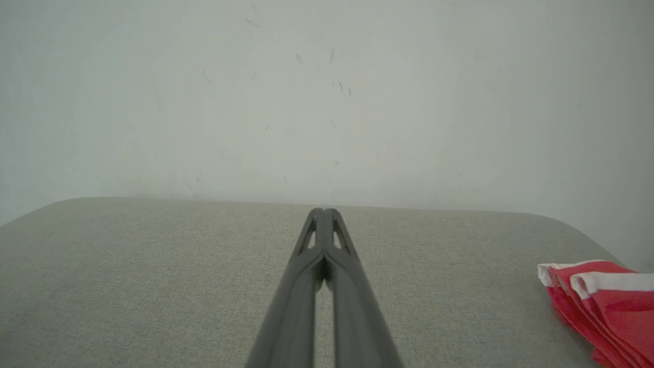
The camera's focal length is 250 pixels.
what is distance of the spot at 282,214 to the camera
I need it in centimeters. 39.5 cm
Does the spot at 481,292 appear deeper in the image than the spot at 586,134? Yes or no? no
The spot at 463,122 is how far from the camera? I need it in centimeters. 50.8 cm
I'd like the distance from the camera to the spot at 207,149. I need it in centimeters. 59.3 cm
